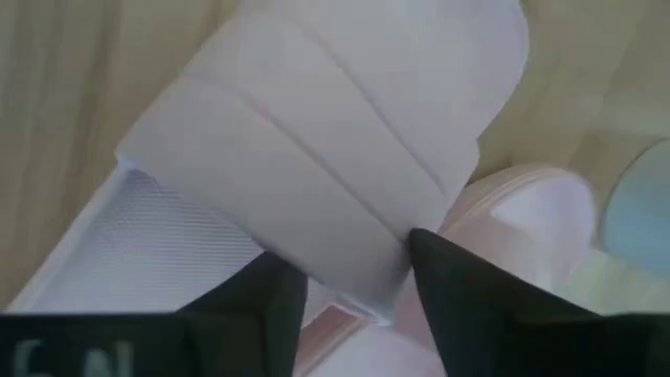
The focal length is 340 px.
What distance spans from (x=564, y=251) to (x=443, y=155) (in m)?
0.11

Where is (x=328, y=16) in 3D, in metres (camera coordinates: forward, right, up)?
(0.101, -0.002, 0.051)

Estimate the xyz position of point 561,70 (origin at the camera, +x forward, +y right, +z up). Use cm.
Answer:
(17.8, 12.0, 6.1)

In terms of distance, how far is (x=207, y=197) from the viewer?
82 mm

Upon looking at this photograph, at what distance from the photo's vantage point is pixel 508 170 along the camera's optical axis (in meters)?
0.17

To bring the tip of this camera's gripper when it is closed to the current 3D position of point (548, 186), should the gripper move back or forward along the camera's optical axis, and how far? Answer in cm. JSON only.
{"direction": "forward", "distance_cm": 5.2}

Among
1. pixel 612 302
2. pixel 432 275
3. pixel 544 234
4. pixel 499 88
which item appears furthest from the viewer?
pixel 612 302

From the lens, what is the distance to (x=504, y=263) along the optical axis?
15.8 centimetres

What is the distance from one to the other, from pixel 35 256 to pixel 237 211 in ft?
0.29

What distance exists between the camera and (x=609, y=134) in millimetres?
207

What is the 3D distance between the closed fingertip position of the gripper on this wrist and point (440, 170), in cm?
3.7

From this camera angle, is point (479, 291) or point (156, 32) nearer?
point (479, 291)

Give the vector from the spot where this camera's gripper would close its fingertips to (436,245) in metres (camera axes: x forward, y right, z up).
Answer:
(-0.019, 0.017, 0.003)

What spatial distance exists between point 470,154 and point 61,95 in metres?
0.14

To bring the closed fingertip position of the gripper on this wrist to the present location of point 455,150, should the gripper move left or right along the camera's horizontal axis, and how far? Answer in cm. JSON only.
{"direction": "right", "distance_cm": 3.5}

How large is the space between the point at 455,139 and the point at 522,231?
2.79 inches

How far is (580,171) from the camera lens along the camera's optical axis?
208 mm

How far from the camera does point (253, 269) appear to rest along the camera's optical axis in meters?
0.07

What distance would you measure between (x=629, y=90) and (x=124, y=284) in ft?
0.91

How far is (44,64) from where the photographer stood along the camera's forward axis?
0.10m

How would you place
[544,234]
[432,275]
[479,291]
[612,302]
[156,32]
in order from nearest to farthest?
1. [479,291]
2. [432,275]
3. [156,32]
4. [544,234]
5. [612,302]

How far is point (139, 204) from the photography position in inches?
4.34

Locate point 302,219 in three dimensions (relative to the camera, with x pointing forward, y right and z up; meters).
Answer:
(0.090, -0.008, -0.009)

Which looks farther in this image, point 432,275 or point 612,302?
point 612,302

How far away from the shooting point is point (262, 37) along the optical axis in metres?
0.09
